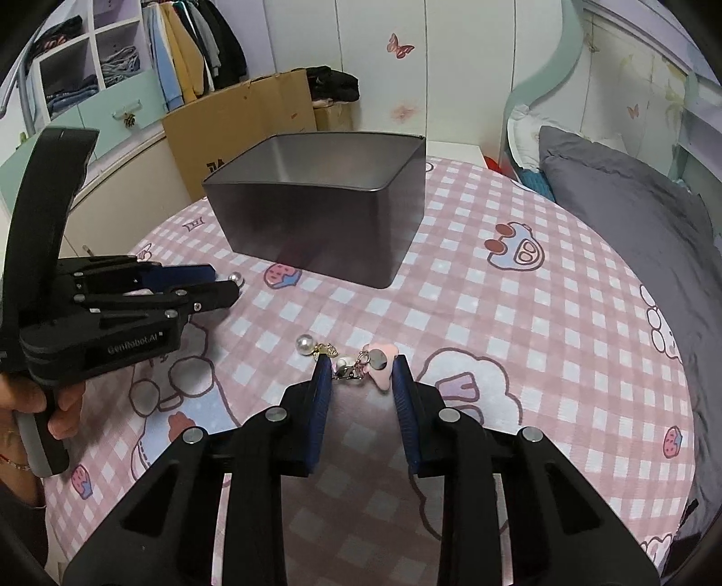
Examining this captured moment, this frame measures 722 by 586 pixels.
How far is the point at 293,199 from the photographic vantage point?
145 millimetres

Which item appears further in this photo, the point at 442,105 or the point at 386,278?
the point at 442,105

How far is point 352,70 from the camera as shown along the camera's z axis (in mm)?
989

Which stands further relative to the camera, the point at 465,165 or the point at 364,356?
the point at 465,165

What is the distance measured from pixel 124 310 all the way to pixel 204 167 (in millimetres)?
905

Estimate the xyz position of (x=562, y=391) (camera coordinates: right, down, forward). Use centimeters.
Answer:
(10.6, 5.1, 11.2)

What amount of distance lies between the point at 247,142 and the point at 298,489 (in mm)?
833

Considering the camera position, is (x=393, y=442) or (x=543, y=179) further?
(x=543, y=179)

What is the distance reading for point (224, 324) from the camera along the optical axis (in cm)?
16.4

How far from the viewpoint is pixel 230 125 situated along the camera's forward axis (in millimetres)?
631

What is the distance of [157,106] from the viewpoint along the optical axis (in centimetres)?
66.7

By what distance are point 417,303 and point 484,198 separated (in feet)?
0.468

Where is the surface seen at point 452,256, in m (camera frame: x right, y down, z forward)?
(0.064, -0.026, 0.184)

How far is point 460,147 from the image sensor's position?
1.107m

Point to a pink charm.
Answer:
[381,366]

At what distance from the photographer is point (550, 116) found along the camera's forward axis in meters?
0.863

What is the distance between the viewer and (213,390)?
0.134 meters

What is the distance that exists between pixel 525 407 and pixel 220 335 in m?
0.177
